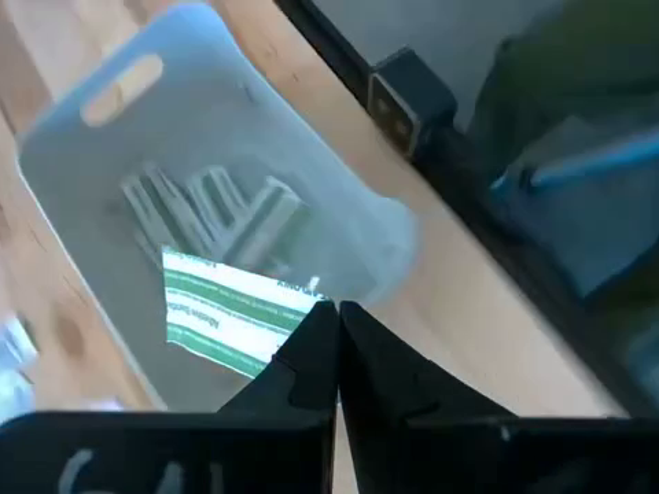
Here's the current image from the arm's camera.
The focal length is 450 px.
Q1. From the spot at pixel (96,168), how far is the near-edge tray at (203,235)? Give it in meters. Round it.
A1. 0.09m

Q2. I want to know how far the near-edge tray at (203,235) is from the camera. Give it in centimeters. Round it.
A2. 29cm

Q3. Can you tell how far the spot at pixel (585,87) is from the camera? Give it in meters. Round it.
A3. 0.29m

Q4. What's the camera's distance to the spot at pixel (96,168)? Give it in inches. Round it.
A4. 11in

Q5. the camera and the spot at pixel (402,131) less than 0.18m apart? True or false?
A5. False

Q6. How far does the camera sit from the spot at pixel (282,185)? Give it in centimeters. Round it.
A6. 29cm

